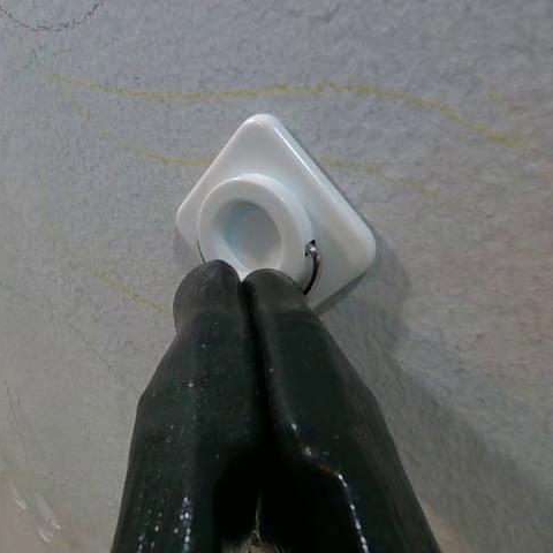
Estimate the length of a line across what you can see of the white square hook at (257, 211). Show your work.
True size ≈ 4.5 cm
Opposite edges: (214, 160), (330, 297)
Size in pixels = √((330 − 214)² + (297 − 160)²) = 180 px
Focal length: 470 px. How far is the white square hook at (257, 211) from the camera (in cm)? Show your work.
Distance from the camera = focal length × true size ÷ size in pixels = 470 × 4.5 ÷ 180 = 11.8 cm
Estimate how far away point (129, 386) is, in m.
0.189
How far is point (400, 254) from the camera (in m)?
0.101
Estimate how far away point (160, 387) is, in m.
0.066
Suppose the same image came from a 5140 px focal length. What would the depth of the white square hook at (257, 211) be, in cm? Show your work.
Distance from the camera = focal length × true size ÷ size in pixels = 5140 × 4.5 ÷ 180 = 128.5 cm
